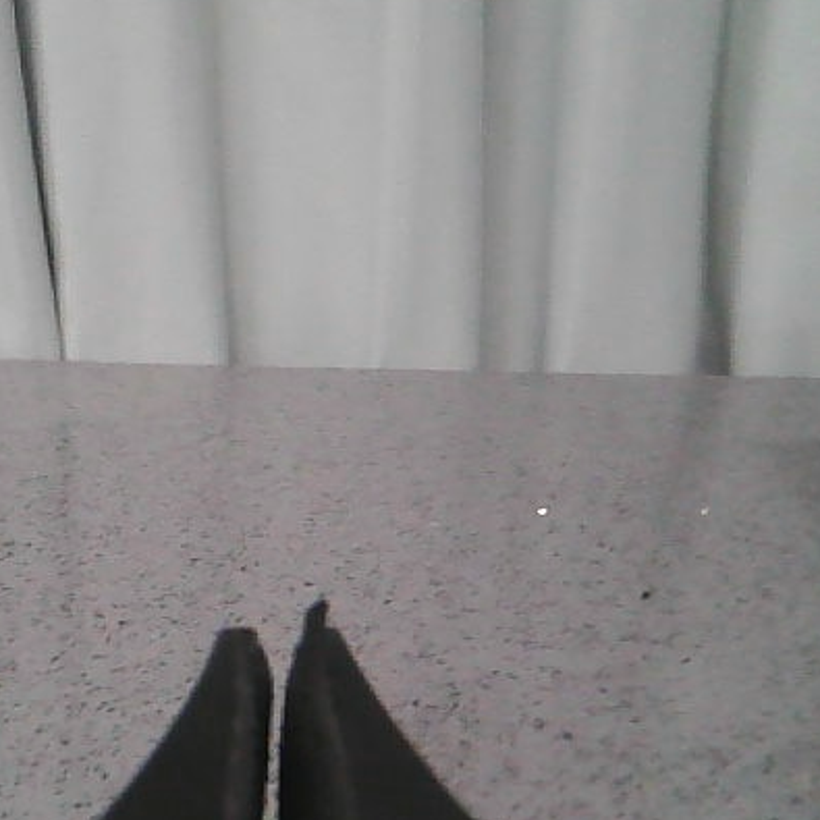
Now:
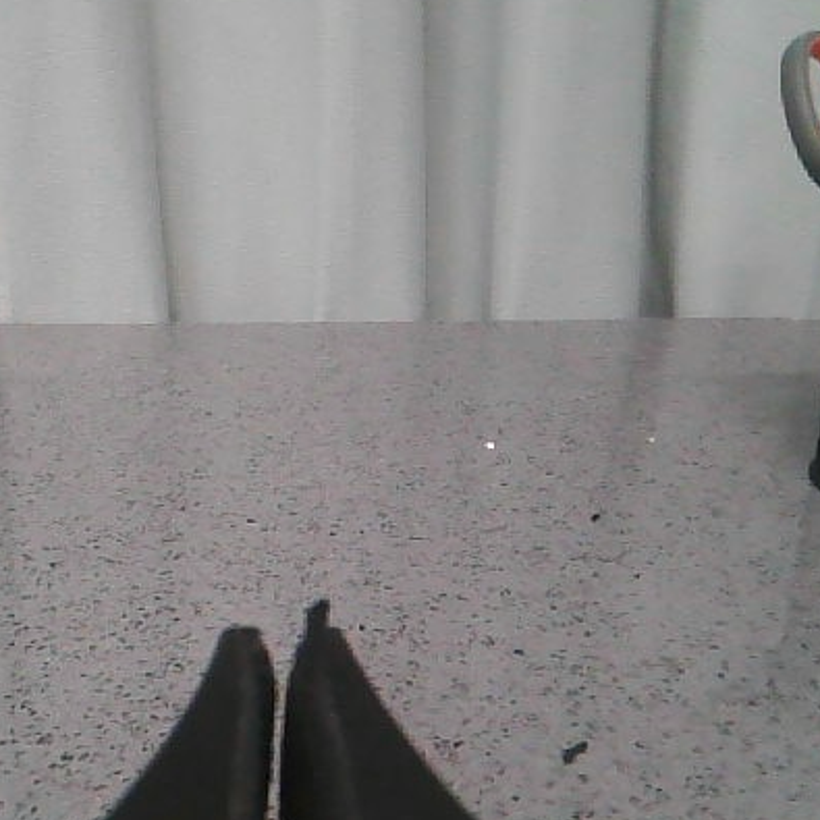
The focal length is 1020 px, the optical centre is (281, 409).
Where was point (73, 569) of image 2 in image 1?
[140, 629]
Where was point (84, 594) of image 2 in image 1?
[150, 656]
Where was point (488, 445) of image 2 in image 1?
[541, 511]
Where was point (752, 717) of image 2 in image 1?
[795, 815]
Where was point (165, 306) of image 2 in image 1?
[225, 347]
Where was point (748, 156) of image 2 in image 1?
[809, 219]
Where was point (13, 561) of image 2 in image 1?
[84, 618]
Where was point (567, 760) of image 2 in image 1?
out of view
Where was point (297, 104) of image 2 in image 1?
[362, 159]
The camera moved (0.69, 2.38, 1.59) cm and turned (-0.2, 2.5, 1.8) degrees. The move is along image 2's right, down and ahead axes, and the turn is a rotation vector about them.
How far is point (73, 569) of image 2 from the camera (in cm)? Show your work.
Match in image 1: (140, 629)
Lens distortion: small
Corrected for the turn = (140, 629) rotated by (0.2, -2.5, -1.8) degrees = (101, 632)
Disparity in y = 632 - 569 = 63 px
Pixels from centre = 632 - 409 = 223 px
Depth = (focal length · move down - pixels from centre · move ahead) / disparity = (1020 · 2.38 - 223 · 1.59) / 63 = (2427.6 - 354.57) / 63 = 2073.03 / 63 = 32.9 cm
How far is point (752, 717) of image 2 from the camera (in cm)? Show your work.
Match in image 1: (795, 815)
Lens distortion: small
Corrected for the turn = (795, 815) rotated by (0.2, -2.5, -1.8) degrees = (752, 787)
Disparity in y = 787 - 717 = 70 px
Pixels from centre = 787 - 409 = 378 px
Depth = (focal length · move down - pixels from centre · move ahead) / disparity = (1020 · 2.38 - 378 · 1.59) / 70 = (2427.6 - 601.02) / 70 = 1826.58 / 70 = 26.1 cm
